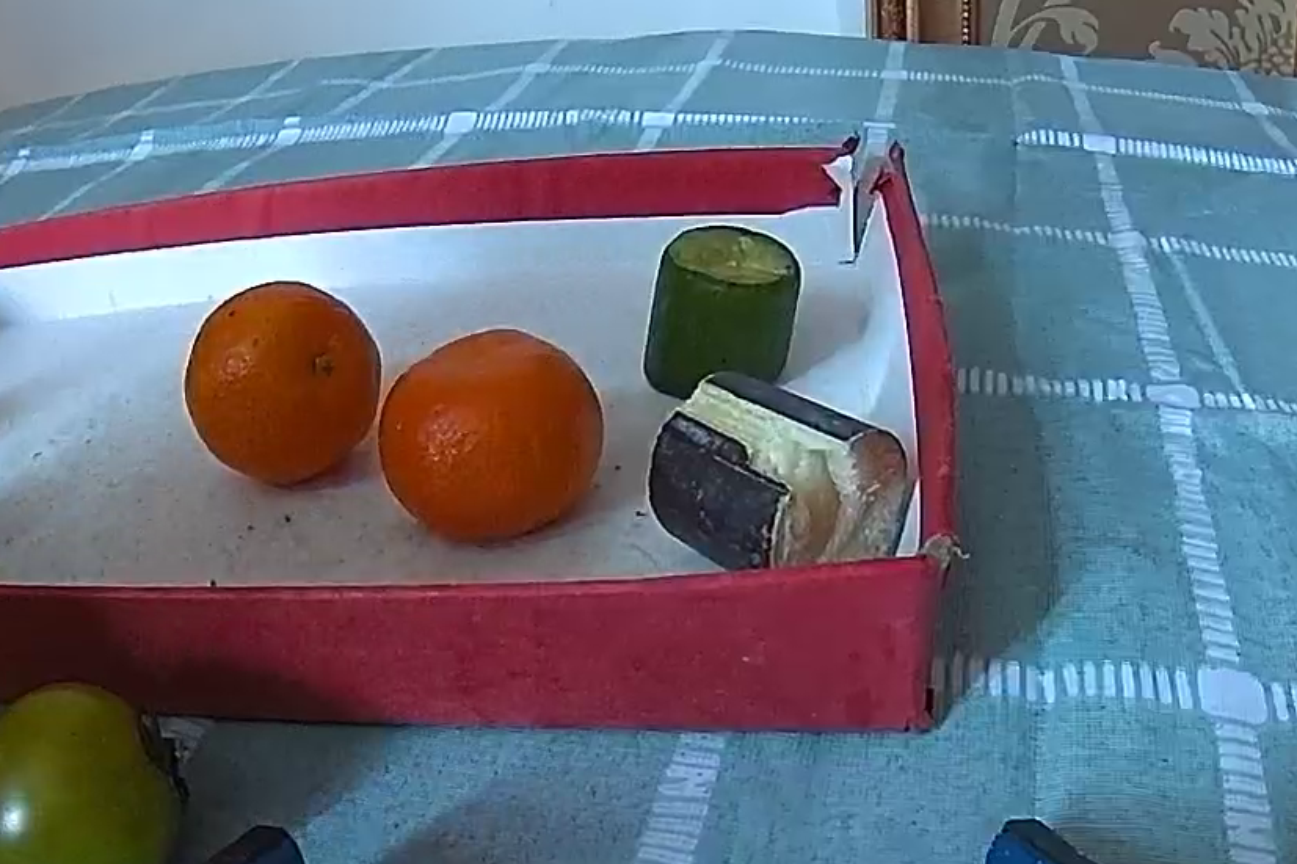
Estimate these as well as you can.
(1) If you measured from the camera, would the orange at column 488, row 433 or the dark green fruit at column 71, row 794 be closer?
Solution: The dark green fruit.
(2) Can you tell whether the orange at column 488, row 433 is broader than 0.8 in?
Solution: Yes.
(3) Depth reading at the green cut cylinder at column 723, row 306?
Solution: 10.1 in.
